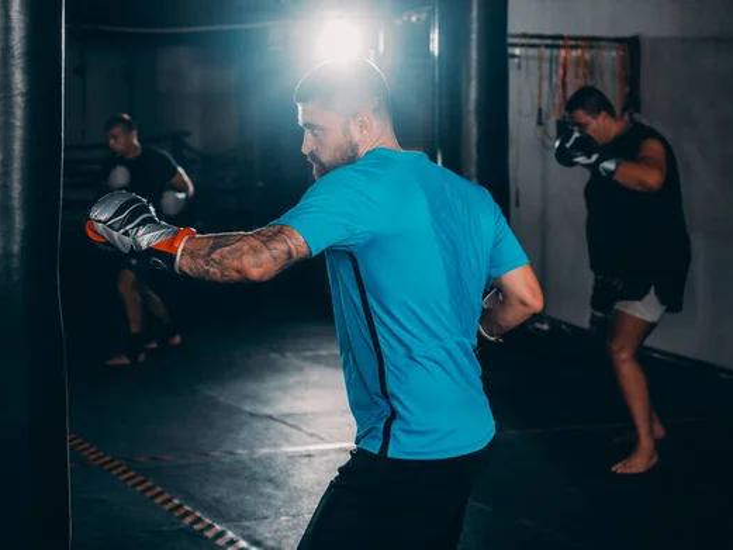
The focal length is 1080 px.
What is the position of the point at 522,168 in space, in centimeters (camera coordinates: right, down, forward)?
(141, -97, 985)

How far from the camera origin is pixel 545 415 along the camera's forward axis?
22.1 ft

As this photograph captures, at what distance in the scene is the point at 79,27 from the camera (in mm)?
17594

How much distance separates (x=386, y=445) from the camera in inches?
101

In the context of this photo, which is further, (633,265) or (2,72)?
(633,265)

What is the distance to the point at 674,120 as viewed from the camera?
27.1 feet

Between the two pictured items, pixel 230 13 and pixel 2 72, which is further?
pixel 230 13

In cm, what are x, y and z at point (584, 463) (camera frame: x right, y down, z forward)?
(114, 98, 566)

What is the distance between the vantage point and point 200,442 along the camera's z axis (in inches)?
242

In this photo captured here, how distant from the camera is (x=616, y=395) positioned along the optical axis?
732cm

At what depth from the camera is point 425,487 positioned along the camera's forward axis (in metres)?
2.58

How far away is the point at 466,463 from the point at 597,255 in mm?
3358

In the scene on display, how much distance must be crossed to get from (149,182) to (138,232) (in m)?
5.88

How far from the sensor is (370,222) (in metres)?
2.46

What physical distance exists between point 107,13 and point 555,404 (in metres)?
12.8

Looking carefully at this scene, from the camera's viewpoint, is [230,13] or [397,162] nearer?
[397,162]

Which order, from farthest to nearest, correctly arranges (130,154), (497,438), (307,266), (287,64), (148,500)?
(287,64) → (307,266) → (130,154) → (497,438) → (148,500)

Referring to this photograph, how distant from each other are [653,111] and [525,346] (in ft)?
7.23

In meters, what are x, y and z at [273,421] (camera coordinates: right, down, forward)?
(-0.57, 0.90, 6.67)

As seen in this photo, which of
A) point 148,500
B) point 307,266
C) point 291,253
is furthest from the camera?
point 307,266

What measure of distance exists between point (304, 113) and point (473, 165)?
392 centimetres

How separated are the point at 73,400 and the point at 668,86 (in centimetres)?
497

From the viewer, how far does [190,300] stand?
12.4 metres
